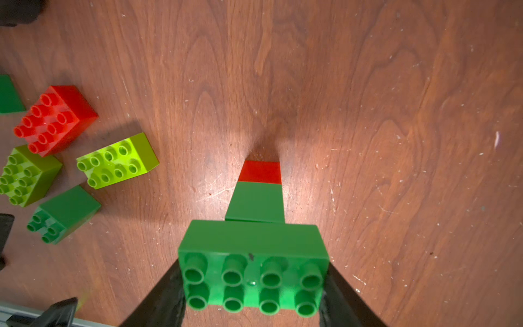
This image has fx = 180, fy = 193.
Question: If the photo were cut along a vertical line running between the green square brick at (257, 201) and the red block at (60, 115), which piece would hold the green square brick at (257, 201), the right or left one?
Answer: right

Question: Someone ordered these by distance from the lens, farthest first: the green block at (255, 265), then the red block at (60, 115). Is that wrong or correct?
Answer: wrong

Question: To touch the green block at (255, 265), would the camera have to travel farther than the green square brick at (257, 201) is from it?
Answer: no

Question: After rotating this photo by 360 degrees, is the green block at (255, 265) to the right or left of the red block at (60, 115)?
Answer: right

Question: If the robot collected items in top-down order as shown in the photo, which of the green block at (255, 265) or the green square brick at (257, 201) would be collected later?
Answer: the green block

